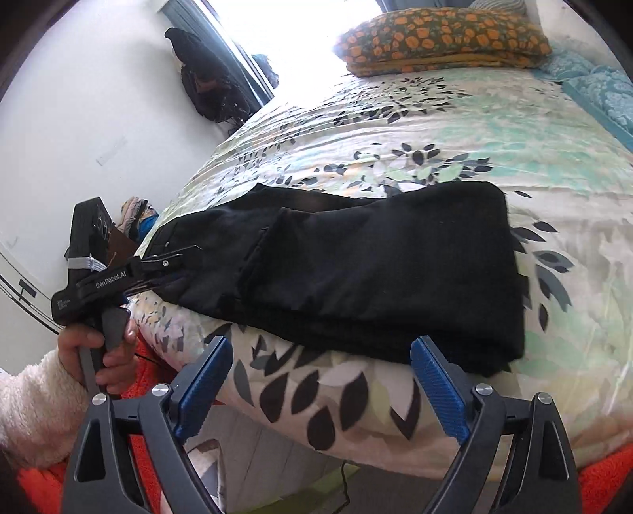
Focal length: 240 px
[request] When you look at this photo, can you tell me which of the two, the folded pants at (376,268) or the spot at (466,297), is positioned farther away from the camera that took it?
[reply] the folded pants at (376,268)
[request] Depth estimate for the spot at (474,331), please.
[reply] 12.3 centimeters
[request] Is the spot at (235,106) less than 100 centimeters away from where the picture was taken?
[reply] no
[request] What's the camera depth reading for the spot at (321,401)?
[reply] 17.8 centimeters
[request] What's the distance between the folded pants at (376,268) and the spot at (474,331)?
[reply] 8.4 centimeters
[request] How far would I have to move to get from the spot at (321,401) to the spot at (192,367) in a straight line?
[reply] 12.8 centimeters
